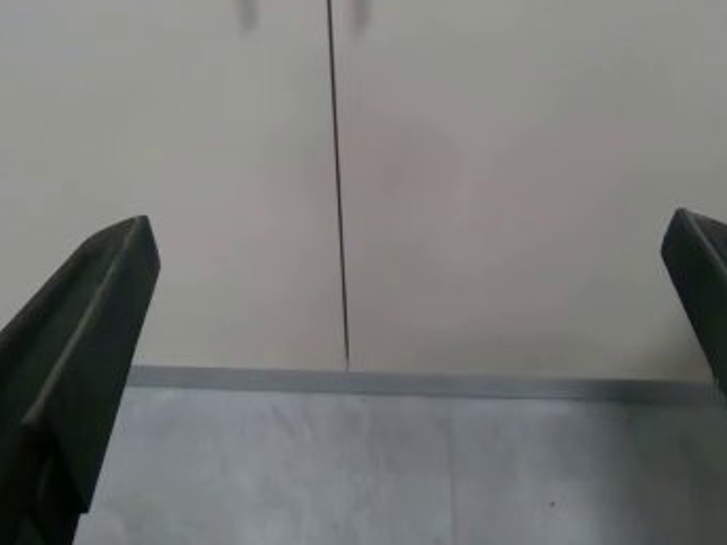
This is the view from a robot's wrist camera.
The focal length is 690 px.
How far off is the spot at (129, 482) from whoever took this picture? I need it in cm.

Estimated at 78.4 centimeters.

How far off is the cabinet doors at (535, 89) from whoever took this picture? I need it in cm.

Estimated at 52.1 centimeters.

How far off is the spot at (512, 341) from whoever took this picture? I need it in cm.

Estimated at 72.3 centimeters.

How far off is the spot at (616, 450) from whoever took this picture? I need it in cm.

Estimated at 80.5 centimeters.

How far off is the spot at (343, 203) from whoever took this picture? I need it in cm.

Estimated at 60.2 centimeters.

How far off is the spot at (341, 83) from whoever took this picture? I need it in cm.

Estimated at 52.3 centimeters.

